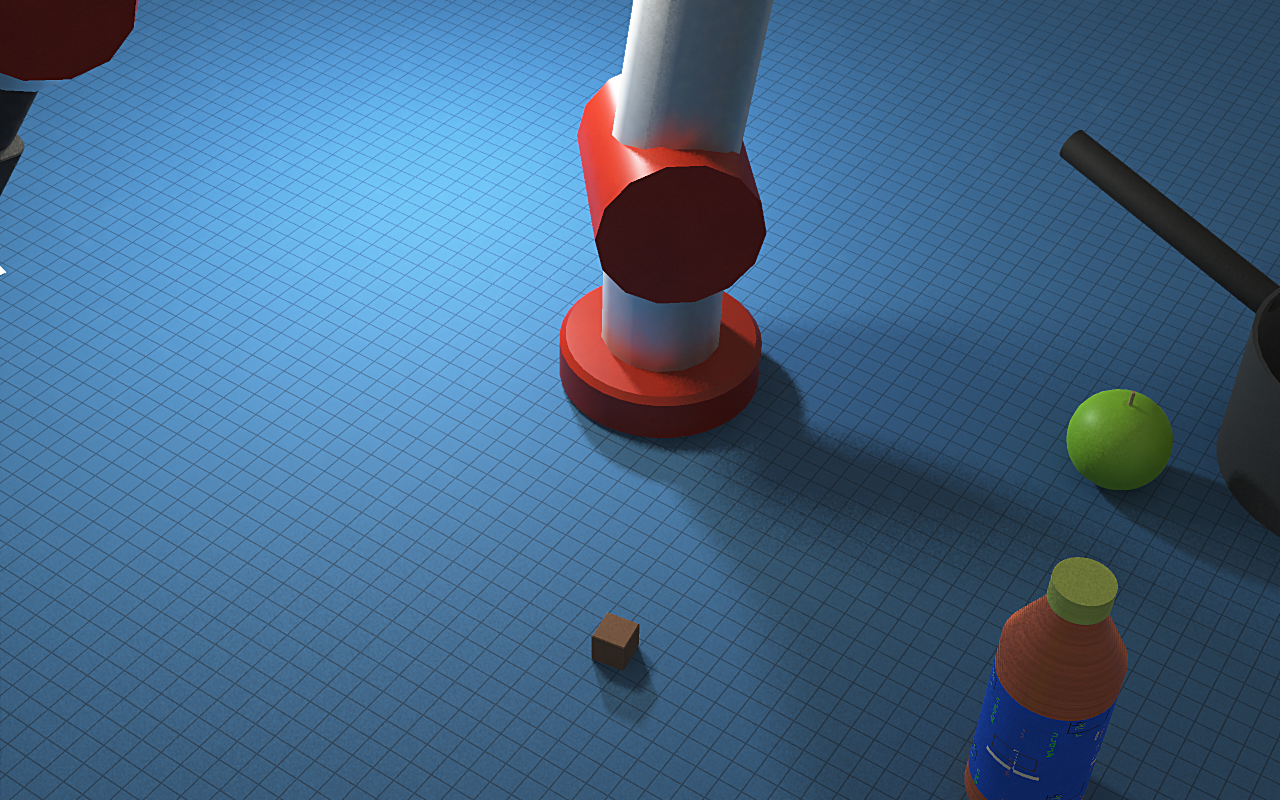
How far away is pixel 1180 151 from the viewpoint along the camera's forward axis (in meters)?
1.347

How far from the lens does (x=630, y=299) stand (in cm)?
105.1

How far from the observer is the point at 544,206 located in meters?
1.268

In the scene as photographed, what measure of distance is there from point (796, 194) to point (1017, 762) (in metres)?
0.557

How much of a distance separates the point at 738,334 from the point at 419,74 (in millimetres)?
433

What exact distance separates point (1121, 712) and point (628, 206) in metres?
0.388

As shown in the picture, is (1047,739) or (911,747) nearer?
(1047,739)

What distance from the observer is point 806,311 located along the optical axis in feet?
3.893

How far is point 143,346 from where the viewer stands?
1.138 meters

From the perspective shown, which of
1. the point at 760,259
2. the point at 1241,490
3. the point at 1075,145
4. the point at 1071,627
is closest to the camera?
the point at 1071,627

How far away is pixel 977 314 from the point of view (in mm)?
1190

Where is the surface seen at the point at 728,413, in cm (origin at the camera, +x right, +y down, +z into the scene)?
(5.6, 0.9, 109.1)

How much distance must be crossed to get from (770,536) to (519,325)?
0.248 metres

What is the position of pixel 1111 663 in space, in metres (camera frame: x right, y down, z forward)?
(0.220, 0.123, 0.807)

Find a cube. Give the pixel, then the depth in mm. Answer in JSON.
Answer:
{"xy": [615, 641], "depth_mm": 940}

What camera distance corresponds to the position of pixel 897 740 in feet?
3.021

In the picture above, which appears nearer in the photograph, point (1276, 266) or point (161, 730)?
point (161, 730)

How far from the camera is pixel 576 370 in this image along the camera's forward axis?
1085 mm
